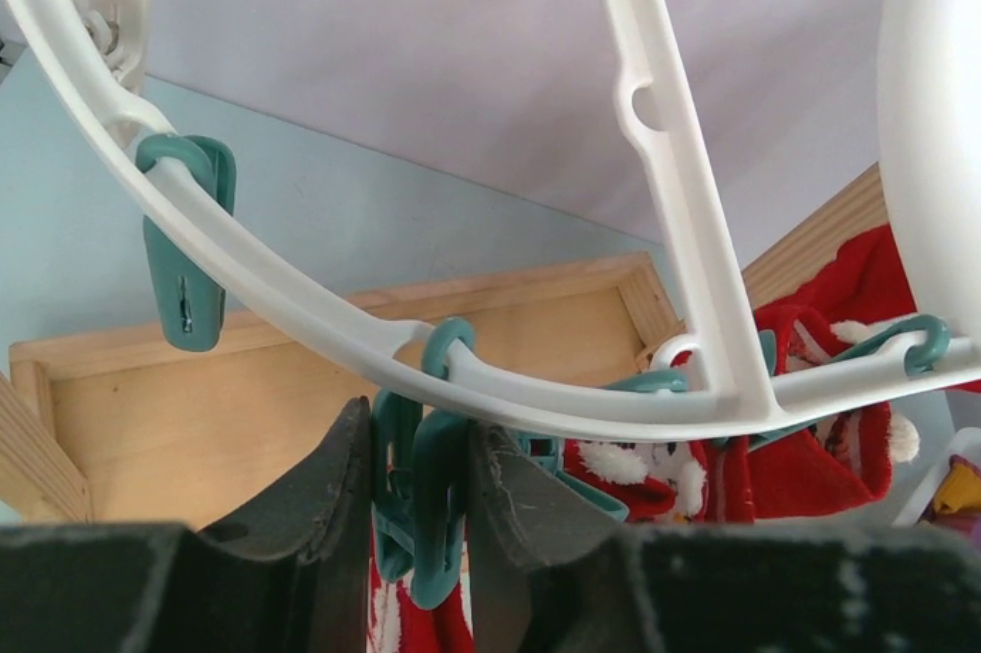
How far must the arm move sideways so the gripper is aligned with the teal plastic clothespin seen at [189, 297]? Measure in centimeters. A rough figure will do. 5 cm left, roughly.
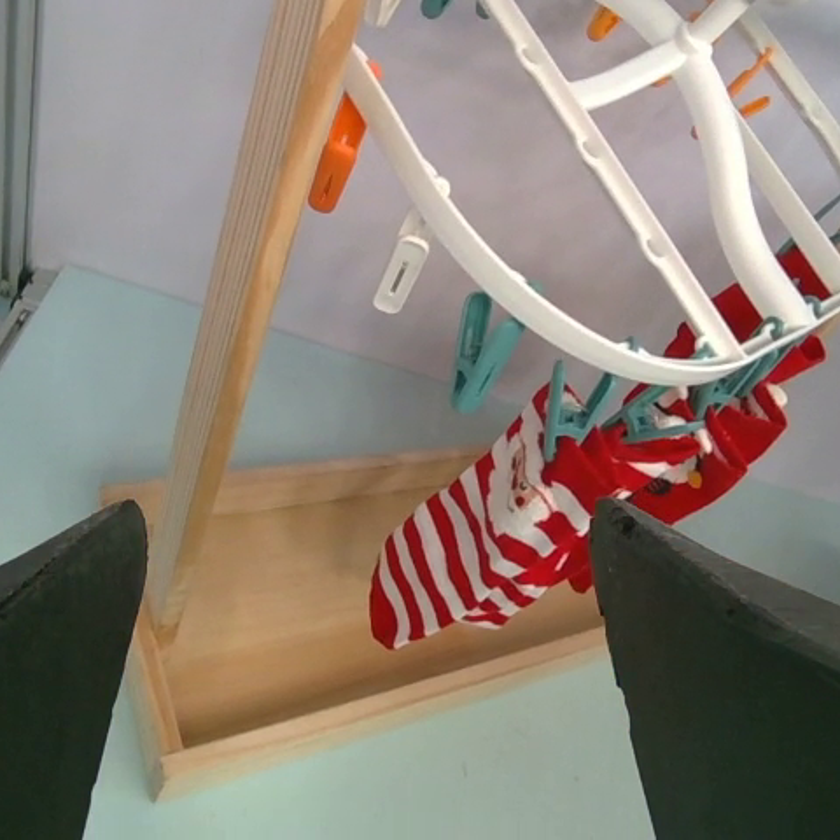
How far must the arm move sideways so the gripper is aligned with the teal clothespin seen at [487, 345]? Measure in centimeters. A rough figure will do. 6 cm right, roughly.
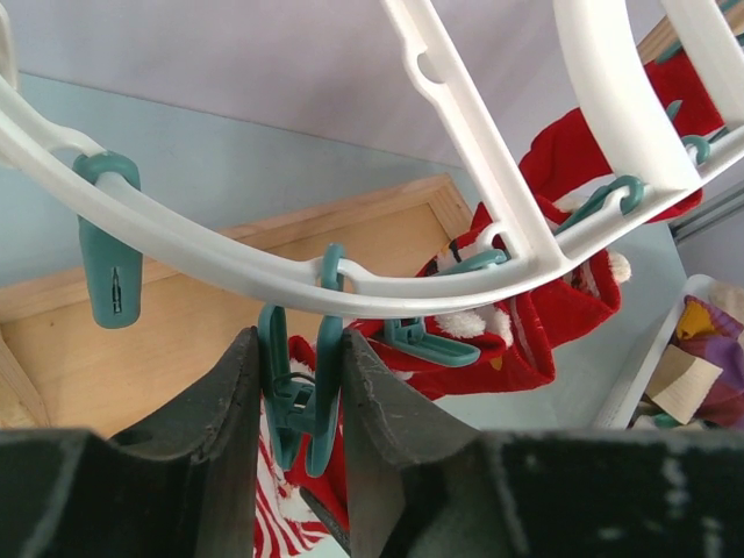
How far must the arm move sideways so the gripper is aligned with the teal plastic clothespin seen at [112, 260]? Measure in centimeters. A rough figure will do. 4 cm left, roughly.
